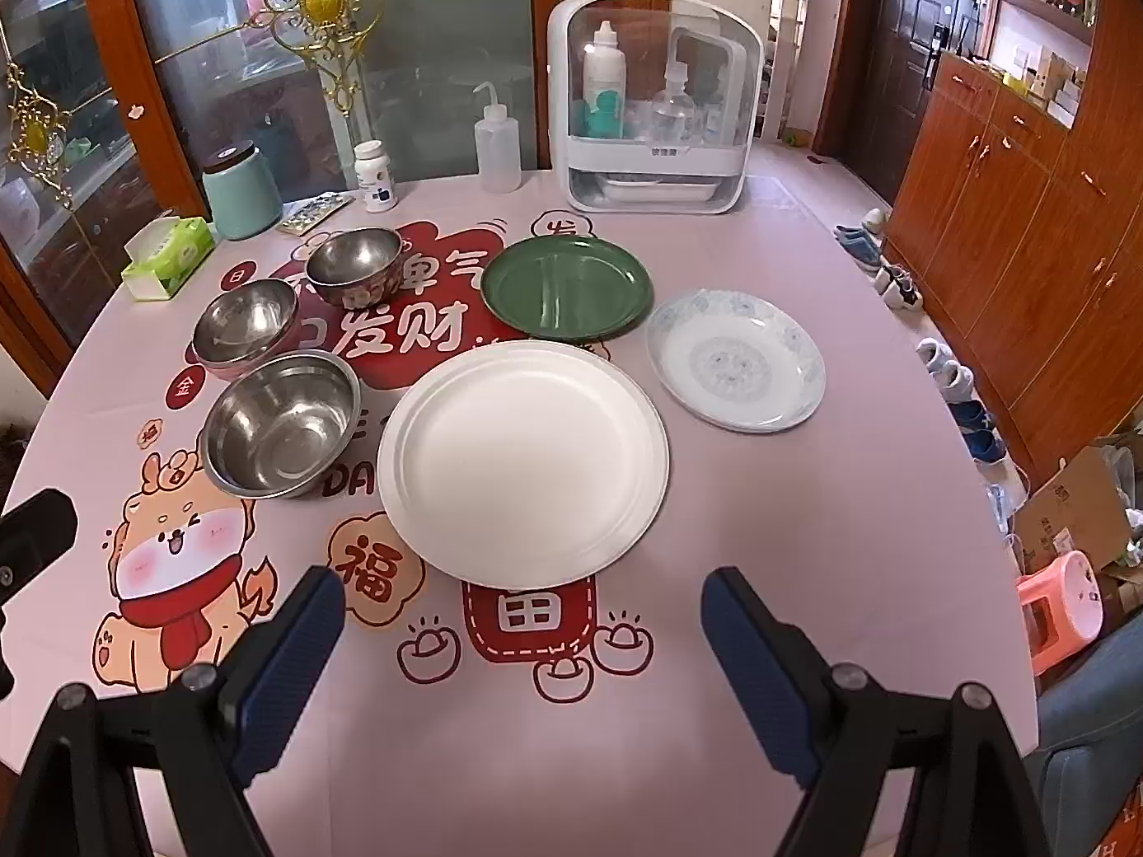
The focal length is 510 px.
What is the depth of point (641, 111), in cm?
51.9
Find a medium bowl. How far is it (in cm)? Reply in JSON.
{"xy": [247, 328], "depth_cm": 46.3}
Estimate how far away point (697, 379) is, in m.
0.44
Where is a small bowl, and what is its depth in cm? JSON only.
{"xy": [354, 268], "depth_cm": 52.4}
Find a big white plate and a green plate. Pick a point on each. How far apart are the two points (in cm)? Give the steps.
Big white plate: at (523, 461), depth ≈ 40.6 cm
Green plate: at (567, 288), depth ≈ 52.2 cm
Offset in the image plane ≈ 18.3 cm
Depth offset = 52.2 − 40.6 = 11.6 cm
Total distance = √(offset in the image plane² + depth offset²) = √(18.3² + 11.6²) = 21.7 cm
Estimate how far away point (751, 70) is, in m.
0.44
